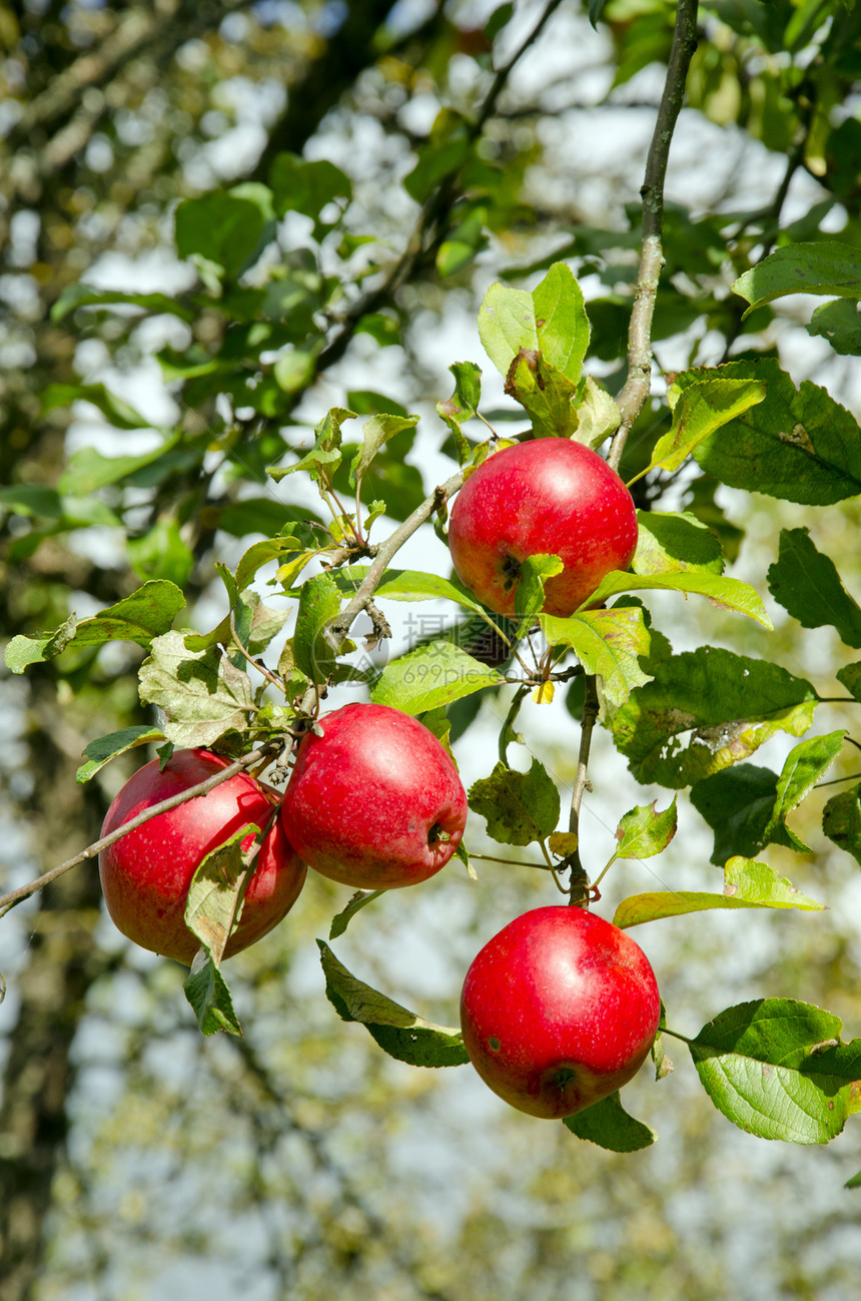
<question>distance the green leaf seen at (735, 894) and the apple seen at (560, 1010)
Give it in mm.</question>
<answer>around 73 mm</answer>
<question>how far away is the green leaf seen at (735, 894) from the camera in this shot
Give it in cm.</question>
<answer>around 49.1 cm</answer>
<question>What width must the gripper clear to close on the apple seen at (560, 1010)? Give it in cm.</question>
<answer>around 7.3 cm</answer>
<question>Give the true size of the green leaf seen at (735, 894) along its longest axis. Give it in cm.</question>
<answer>around 7.2 cm</answer>
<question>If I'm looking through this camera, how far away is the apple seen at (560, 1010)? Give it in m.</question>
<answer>around 0.487 m</answer>
